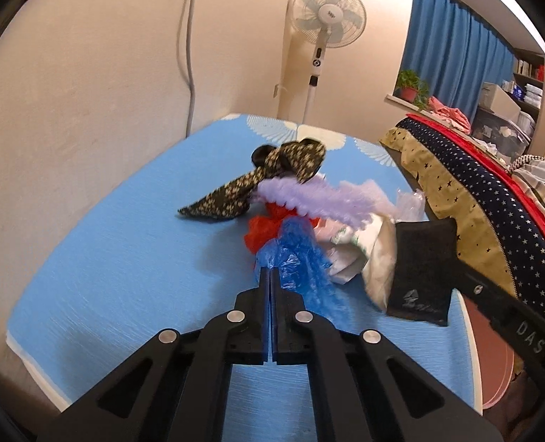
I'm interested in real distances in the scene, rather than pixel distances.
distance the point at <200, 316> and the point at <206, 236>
Going straight from the point at <200, 316> to the point at <206, 236> covers 87 mm.

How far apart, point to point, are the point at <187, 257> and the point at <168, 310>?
The distance from the point at <187, 257> to the point at <168, 310> is 56 mm.

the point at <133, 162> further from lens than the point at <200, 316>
yes

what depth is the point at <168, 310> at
The estimated depth of the point at <168, 310> from the camera is 149 mm.

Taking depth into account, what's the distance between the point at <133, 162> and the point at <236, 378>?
Straight-line distance, the point at <133, 162> to the point at <236, 378>: 293 mm.

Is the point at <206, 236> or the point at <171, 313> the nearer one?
For the point at <206, 236> versus the point at <171, 313>, closer to the camera is the point at <171, 313>.

